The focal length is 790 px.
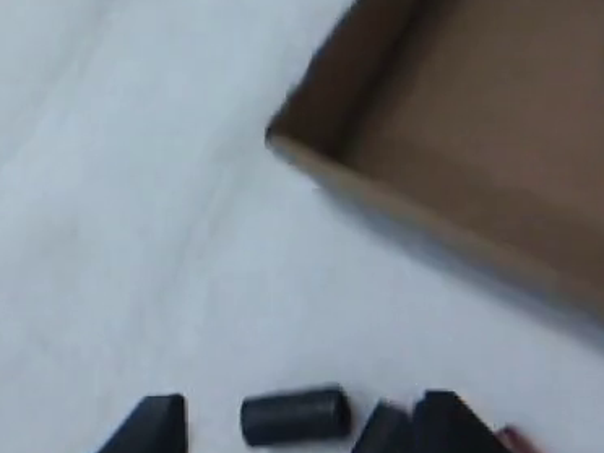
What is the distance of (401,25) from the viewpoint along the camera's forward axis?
286 mm

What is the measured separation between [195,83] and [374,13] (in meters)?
0.083

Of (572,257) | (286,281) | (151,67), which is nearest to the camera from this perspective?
(572,257)

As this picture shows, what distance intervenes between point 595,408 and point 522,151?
85mm

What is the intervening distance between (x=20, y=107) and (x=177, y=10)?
8.1 cm

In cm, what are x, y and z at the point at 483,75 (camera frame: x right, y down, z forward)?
(6.3, -5.3, 27.9)

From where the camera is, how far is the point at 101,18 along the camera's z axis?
337 millimetres

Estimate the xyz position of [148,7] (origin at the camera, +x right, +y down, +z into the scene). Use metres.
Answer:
(-0.064, -0.091, 0.330)

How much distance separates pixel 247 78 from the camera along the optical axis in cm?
30.9

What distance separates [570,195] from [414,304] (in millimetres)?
62

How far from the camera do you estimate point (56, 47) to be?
342 millimetres

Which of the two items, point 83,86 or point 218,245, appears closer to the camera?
point 218,245

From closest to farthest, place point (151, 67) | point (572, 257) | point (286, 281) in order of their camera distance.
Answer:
point (572, 257), point (286, 281), point (151, 67)

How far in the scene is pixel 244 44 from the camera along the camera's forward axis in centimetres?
31.3

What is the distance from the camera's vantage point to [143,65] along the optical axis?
0.326 meters

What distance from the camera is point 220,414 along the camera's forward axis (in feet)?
0.947

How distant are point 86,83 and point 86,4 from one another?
1.43 inches

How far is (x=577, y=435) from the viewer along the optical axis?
0.824 feet

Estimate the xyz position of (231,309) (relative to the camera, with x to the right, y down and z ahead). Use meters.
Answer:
(-0.026, 0.031, 0.294)

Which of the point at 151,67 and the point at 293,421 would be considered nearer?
the point at 293,421

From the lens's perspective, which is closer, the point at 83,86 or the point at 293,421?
the point at 293,421

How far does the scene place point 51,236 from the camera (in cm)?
32.5

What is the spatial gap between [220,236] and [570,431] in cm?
13.8
